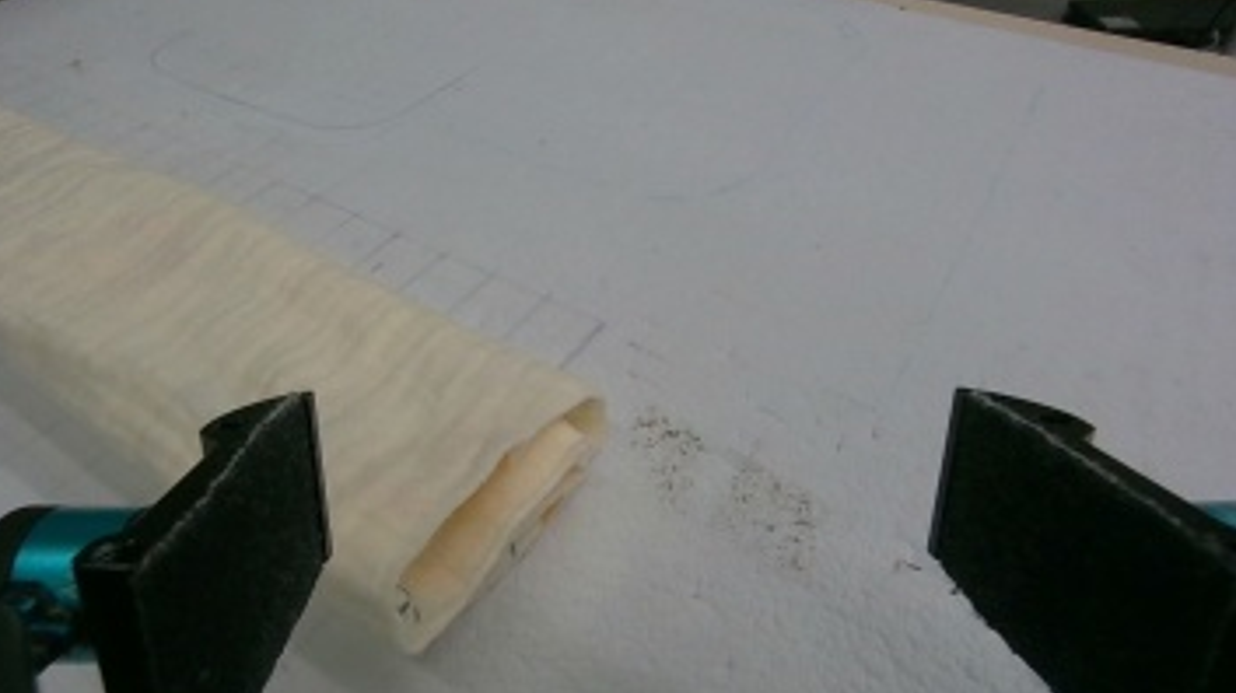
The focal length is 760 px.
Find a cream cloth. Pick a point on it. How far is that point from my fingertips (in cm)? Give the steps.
Where the fingertips would meet: pixel (609, 446), depth ≈ 11.2 cm
Cream cloth: pixel (155, 306), depth ≈ 19.7 cm
Forward = object depth − fingertip depth = 19.7 − 11.2 = 8.5 cm
Right of the fingertips ≈ -11.1 cm
Down from the fingertips ≈ -3.1 cm
Straight-line distance = √(forward² + right² + down²) = √(8.5² + (-11.1)² + (-3.1)²) = 14.3 cm
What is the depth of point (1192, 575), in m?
0.063
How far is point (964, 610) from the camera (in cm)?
15.3
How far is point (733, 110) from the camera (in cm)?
29.2
